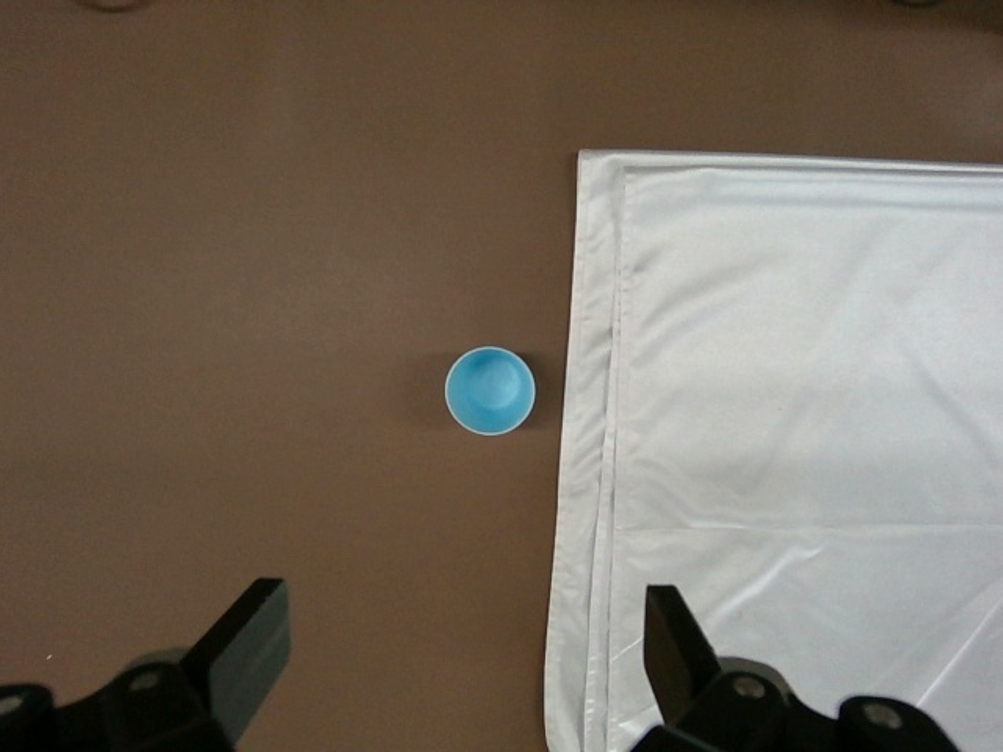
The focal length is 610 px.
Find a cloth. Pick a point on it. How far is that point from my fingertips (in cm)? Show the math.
Where the fingertips would meet: at (468, 612), depth ≈ 16.4 cm
Cloth: at (781, 442), depth ≈ 60.0 cm
Forward = object depth − fingertip depth = 60.0 − 16.4 = 43.6 cm
Right of the fingertips ≈ 28.3 cm
Down from the fingertips ≈ -0.3 cm
Total distance = √(forward² + right² + down²) = √(43.6² + 28.3² + (-0.3)²) = 52.0 cm
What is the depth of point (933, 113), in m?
0.573
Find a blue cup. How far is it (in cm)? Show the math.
Position in the image: (489, 384)
Opposite edges: (445, 390), (535, 390)
Size in pixels = 535 − 445 = 90 px
True size ≈ 8.4 cm
Depth = focal length × true size ÷ size in pixels = 610 × 8.4 ÷ 90 = 56.9 cm
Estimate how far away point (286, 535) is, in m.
0.615
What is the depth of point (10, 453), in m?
0.612
